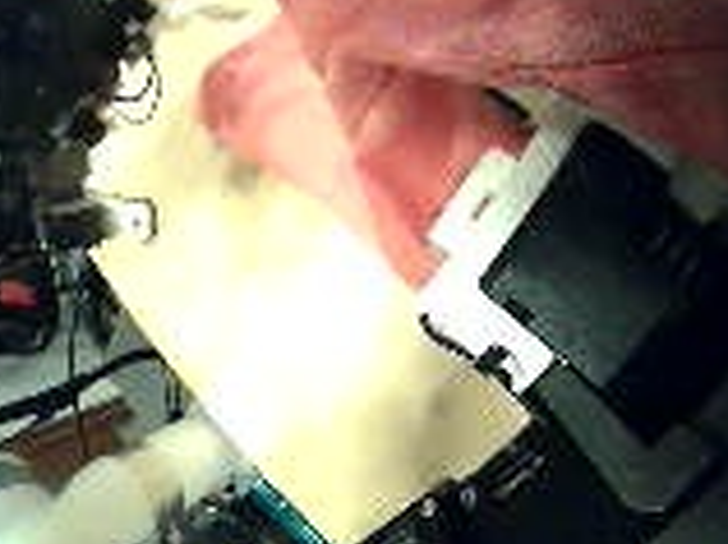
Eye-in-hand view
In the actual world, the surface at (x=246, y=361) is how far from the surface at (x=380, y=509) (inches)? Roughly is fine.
Roughly 8 in.
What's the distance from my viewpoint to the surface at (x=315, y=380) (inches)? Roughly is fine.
Roughly 12 in.
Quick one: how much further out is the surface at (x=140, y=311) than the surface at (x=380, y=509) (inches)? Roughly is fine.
Roughly 4 in.
